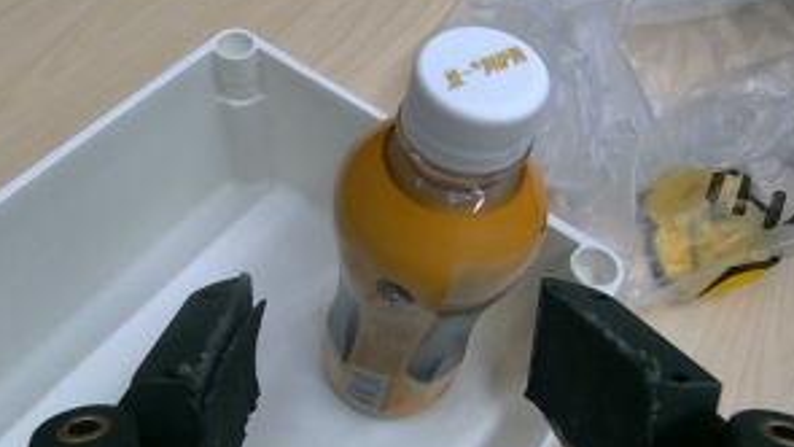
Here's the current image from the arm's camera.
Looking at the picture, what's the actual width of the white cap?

Around 1.0 inches.

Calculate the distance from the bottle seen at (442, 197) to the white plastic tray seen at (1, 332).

Around 7.8 inches.

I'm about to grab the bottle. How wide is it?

Around 2.1 inches.

